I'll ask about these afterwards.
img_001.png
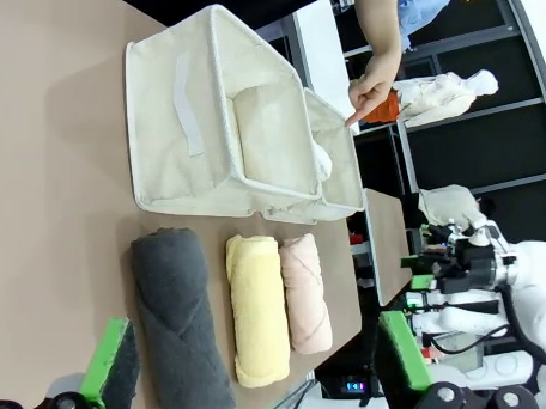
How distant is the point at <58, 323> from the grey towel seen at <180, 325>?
approx. 12.1 cm
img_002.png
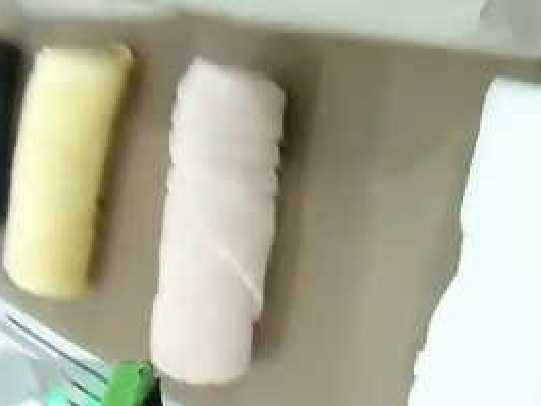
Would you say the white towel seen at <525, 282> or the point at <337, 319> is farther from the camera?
the point at <337, 319>
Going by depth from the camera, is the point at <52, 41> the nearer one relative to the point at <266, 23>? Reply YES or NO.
NO
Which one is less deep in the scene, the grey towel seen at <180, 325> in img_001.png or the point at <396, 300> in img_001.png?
the grey towel seen at <180, 325> in img_001.png
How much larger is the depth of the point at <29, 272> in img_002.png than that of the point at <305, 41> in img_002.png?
approx. 11.3 cm
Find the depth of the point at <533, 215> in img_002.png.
approx. 33.5 cm
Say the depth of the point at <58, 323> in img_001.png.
approx. 34.6 cm
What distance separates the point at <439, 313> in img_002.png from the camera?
approx. 37.8 cm
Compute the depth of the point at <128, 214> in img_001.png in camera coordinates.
approx. 46.1 cm
